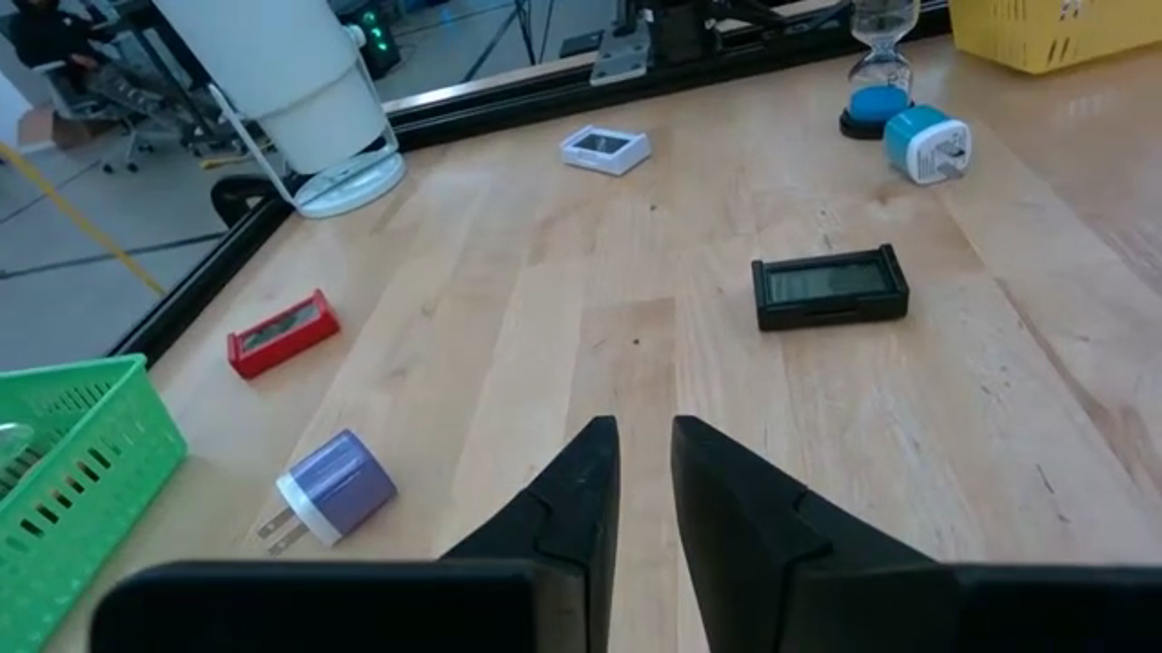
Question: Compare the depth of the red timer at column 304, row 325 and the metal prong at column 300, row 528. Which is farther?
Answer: The red timer is more distant.

